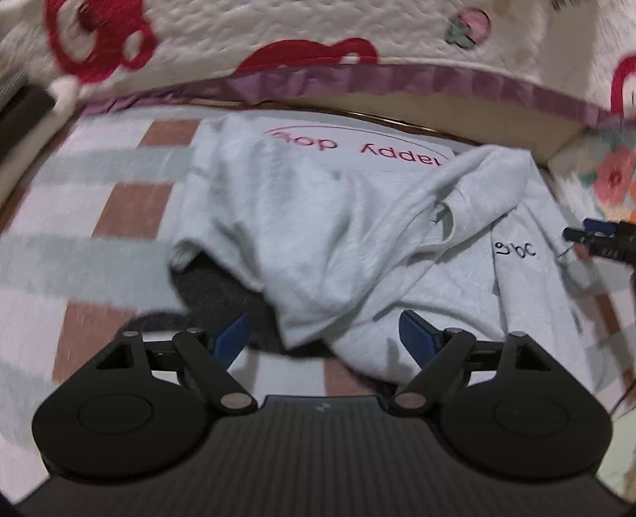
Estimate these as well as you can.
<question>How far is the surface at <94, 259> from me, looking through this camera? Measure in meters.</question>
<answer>0.192 m or so.</answer>
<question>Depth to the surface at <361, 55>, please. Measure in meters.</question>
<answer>0.341 m or so.</answer>
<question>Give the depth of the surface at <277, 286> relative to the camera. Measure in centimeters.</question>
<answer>Maybe 17.8 cm.</answer>
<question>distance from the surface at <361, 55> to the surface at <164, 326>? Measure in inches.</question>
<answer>About 15.4 in apart.</answer>
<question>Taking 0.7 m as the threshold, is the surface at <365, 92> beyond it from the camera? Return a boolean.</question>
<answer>false</answer>
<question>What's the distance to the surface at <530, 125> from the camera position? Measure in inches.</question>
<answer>Roughly 16.7 in from the viewpoint.</answer>
